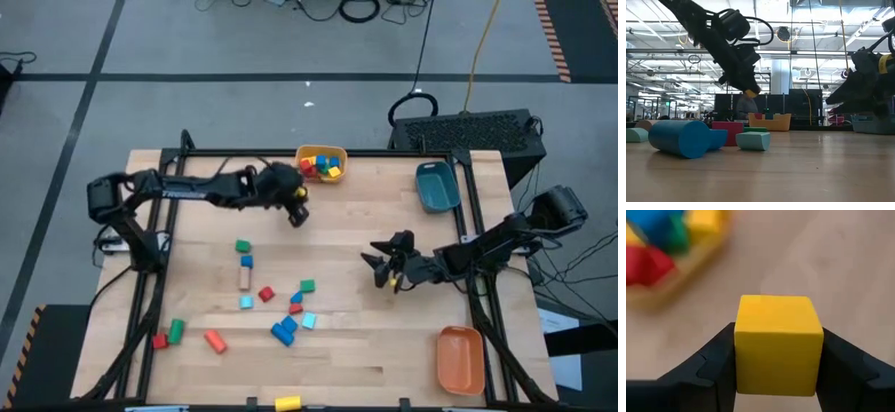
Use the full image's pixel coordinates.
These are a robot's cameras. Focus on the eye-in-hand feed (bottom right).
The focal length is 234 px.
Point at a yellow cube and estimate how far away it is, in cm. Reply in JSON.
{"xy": [778, 341], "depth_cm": 8.0}
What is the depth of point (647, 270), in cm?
18.8
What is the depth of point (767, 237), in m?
0.265
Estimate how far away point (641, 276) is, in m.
0.181
